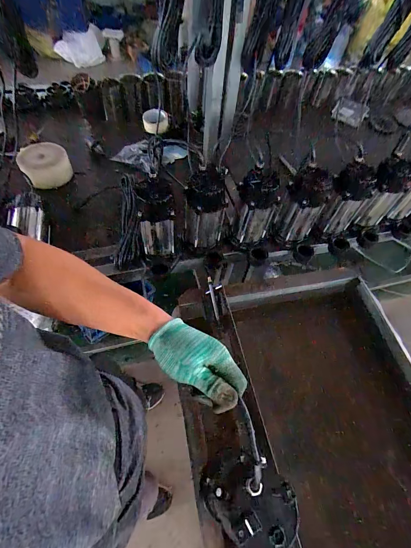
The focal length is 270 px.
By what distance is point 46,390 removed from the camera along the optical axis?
28.3 cm

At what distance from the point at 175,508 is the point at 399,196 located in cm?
134.6

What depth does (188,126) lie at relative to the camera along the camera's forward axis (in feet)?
3.562

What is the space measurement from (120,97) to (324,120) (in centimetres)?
106.9

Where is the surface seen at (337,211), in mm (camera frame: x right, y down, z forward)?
(374, -176, 775)

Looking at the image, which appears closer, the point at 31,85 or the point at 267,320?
the point at 267,320

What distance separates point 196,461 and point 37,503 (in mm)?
370

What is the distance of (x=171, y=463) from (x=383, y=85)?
1.949m

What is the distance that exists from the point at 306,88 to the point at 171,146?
79.8cm

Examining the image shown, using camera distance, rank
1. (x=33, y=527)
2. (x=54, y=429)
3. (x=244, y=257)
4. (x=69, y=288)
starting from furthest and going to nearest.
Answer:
(x=244, y=257), (x=69, y=288), (x=54, y=429), (x=33, y=527)

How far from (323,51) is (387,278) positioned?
4.296ft

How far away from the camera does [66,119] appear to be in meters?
1.065

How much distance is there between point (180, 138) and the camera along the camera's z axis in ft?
3.766

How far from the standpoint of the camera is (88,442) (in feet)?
1.021

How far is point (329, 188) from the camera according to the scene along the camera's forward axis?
27.52 inches

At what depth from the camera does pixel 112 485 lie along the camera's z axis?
12.99 inches

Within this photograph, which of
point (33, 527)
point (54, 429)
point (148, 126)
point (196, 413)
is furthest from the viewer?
point (148, 126)

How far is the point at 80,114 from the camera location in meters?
1.063

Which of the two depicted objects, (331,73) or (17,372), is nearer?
(17,372)

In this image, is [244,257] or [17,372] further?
[244,257]

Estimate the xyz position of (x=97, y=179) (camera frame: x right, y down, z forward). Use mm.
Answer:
(-375, -329, 948)

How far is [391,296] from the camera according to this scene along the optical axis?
66.18 inches

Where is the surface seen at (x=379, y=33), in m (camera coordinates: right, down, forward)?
(0.545, -0.754, 0.855)
